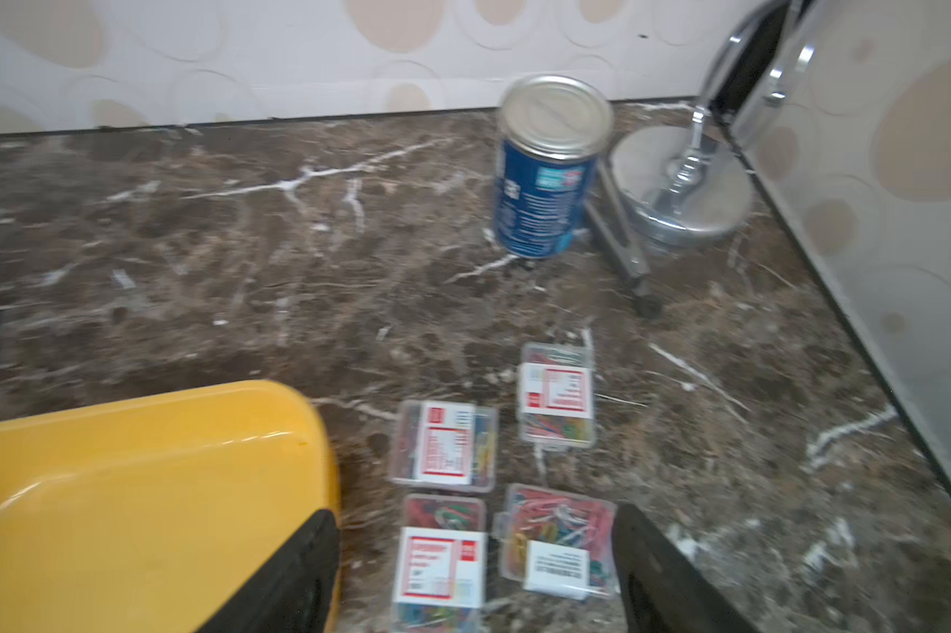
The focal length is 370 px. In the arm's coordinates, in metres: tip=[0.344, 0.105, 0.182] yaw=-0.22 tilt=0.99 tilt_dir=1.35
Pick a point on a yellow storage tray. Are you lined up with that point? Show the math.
Yellow storage tray: at (126, 506)
Going straight down, the gripper lands at: (475, 540)
Gap right in the picture ≈ -0.230 m
Gap up in the picture ≈ 0.015 m
Picture right, in the arm's axes = (cos(yaw), sin(yaw)) = (cos(-0.22), sin(-0.22)) = (0.976, -0.218)
Picture up, in the arm's axes = (-sin(yaw), cos(yaw)) = (0.218, 0.976)
Move = gap right · picture right + gap up · picture up = -0.230 · (0.976, -0.218) + 0.015 · (0.218, 0.976) = (-0.221, 0.065) m
New position = tip + move = (0.344, 0.105) + (-0.221, 0.065) = (0.123, 0.170) m
Length of the move = √((-0.221)² + 0.065²) = 0.230 m
Lined up (within 0.02 m)? 0.230 ≥ 0.02, so no
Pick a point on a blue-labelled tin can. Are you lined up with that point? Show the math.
Blue-labelled tin can: at (555, 114)
Going straight down, the gripper lands at: (475, 540)
Gap right in the picture ≈ 0.055 m
Gap up in the picture ≈ 0.255 m
Picture right, in the arm's axes = (cos(yaw), sin(yaw)) = (cos(-0.22), sin(-0.22)) = (0.976, -0.218)
Picture up, in the arm's axes = (-sin(yaw), cos(yaw)) = (0.218, 0.976)
Move = gap right · picture right + gap up · picture up = 0.055 · (0.976, -0.218) + 0.255 · (0.218, 0.976) = (0.109, 0.237) m
New position = tip + move = (0.344, 0.105) + (0.109, 0.237) = (0.453, 0.342) m
Length of the move = √(0.109² + 0.237²) = 0.261 m
Lined up (within 0.02 m)? 0.261 ≥ 0.02, so no
